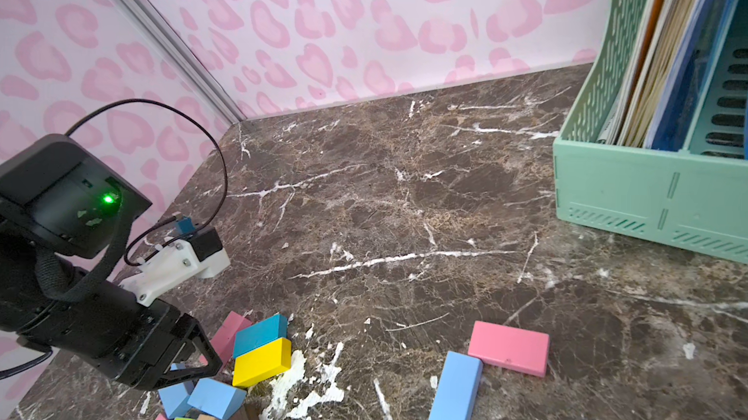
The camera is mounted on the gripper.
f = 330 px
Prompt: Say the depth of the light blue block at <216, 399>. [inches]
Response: Around 13.5 inches

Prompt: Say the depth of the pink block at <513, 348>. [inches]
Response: Around 10.3 inches

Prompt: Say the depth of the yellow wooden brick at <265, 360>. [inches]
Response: Around 13.6 inches

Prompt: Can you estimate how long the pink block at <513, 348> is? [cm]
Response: Around 6.0 centimetres

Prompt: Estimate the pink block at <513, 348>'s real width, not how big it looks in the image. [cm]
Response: Around 3.0 centimetres

